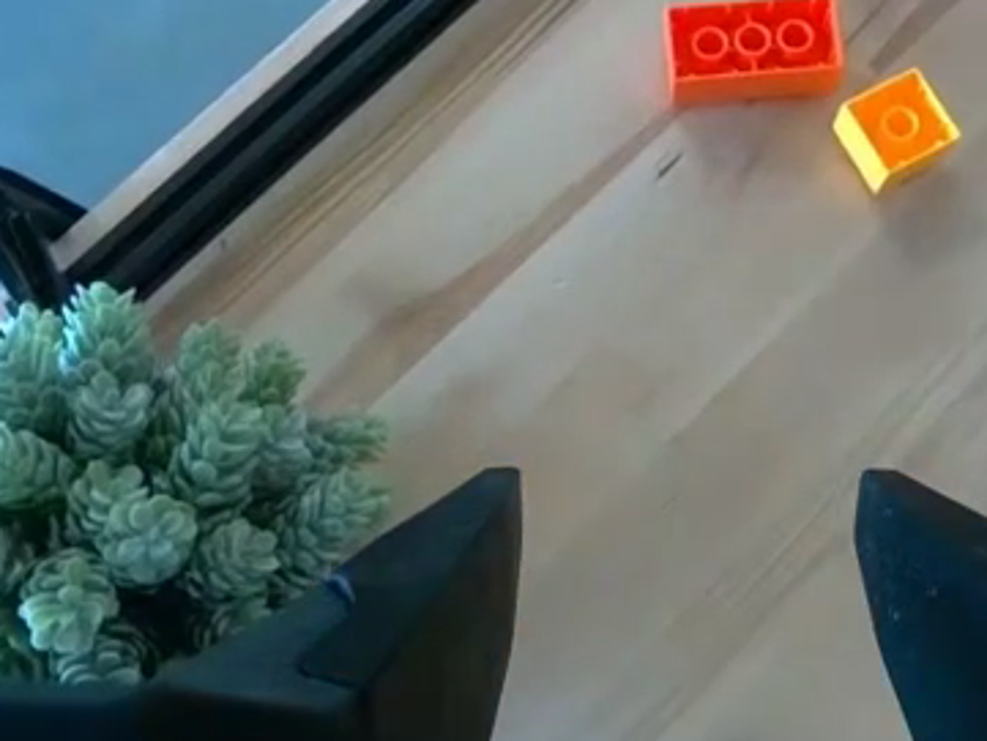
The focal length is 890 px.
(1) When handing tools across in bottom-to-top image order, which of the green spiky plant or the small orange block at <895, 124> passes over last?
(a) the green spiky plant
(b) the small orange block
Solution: (b) the small orange block
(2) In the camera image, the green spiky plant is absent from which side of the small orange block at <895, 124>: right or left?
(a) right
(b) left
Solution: (a) right
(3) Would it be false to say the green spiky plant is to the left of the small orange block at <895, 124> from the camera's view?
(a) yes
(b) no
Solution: (b) no
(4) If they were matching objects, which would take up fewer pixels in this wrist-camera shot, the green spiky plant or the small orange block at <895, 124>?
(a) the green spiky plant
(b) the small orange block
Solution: (b) the small orange block
